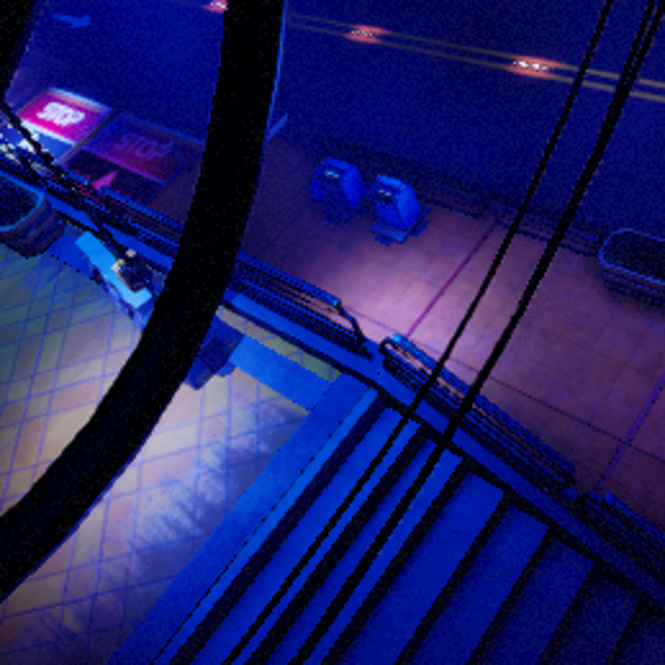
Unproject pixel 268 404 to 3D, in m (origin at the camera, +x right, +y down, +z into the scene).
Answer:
(-0.87, 0.93, 11.95)

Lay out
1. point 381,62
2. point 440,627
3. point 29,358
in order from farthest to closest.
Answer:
point 381,62 → point 29,358 → point 440,627

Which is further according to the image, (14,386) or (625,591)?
(14,386)

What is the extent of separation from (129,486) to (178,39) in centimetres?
2157

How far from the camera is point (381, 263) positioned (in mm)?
18799

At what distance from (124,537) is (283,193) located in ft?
39.2

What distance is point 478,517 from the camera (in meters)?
11.0

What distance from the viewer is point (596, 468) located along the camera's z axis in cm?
1420

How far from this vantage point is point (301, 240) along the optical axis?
66.3ft

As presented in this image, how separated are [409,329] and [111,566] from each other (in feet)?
26.6

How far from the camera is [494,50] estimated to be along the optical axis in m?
22.4

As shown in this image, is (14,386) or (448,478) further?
(14,386)

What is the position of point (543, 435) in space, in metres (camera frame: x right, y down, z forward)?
(3.83, 1.76, 14.92)

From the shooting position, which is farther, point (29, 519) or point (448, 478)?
point (448, 478)

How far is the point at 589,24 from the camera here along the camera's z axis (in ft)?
70.8

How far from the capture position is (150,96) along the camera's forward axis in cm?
2734

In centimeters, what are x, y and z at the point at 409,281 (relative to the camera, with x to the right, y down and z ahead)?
(175, -124, 1817)

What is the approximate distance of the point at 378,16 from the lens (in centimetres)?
2552

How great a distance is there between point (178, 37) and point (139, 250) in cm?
1761

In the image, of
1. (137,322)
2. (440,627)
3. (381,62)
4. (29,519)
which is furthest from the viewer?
(381,62)

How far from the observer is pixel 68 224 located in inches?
644

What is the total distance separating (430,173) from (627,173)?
4.50 meters

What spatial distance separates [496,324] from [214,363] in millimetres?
6590
